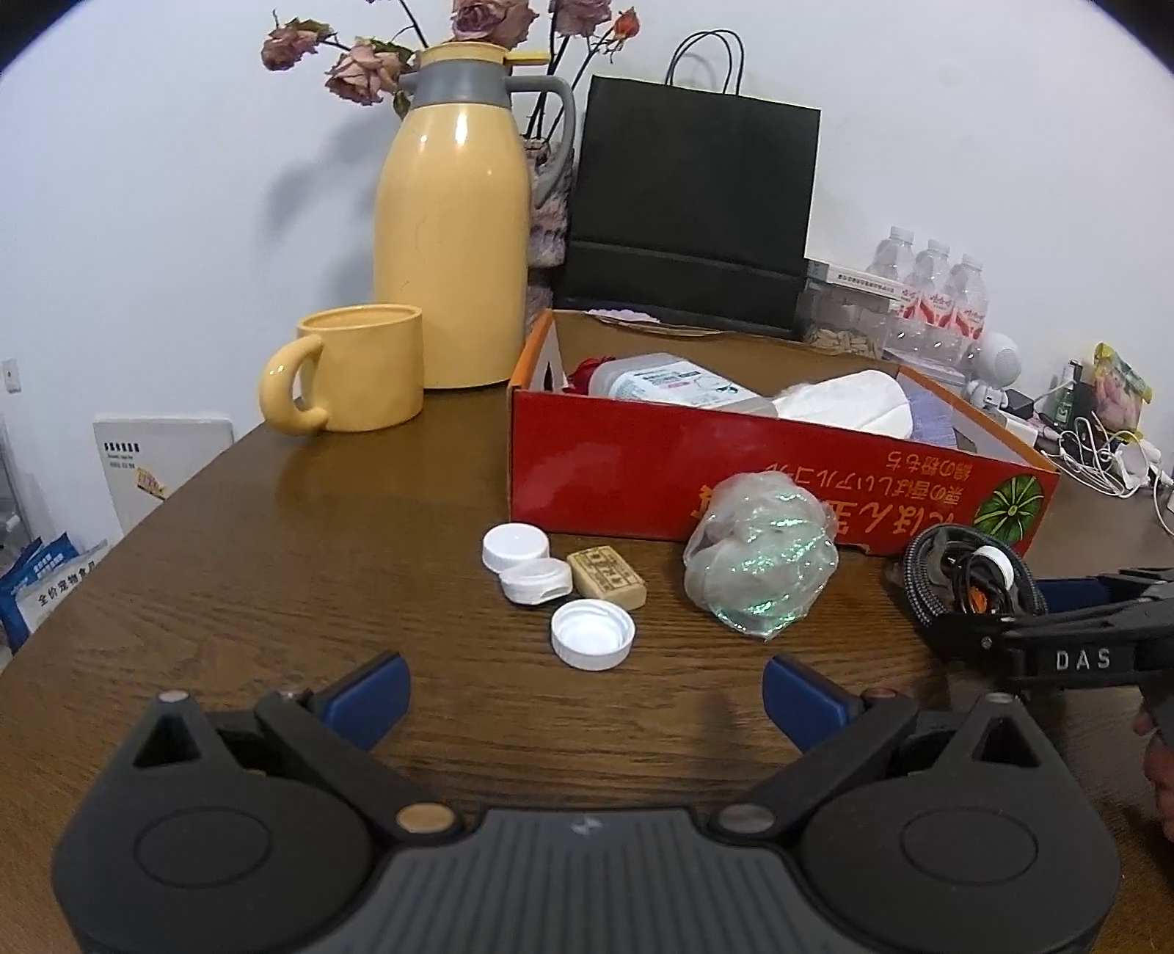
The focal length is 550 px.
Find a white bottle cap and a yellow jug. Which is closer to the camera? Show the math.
White bottle cap: at (593, 634), depth ≈ 19.1 cm
Yellow jug: at (454, 183), depth ≈ 35.0 cm
Comparison: 19.1 < 35.0
Closer: white bottle cap
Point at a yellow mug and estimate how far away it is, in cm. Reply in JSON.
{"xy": [360, 359], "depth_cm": 32.6}
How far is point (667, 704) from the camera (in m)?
0.18
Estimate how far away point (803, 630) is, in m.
0.21
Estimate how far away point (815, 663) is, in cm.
19.8
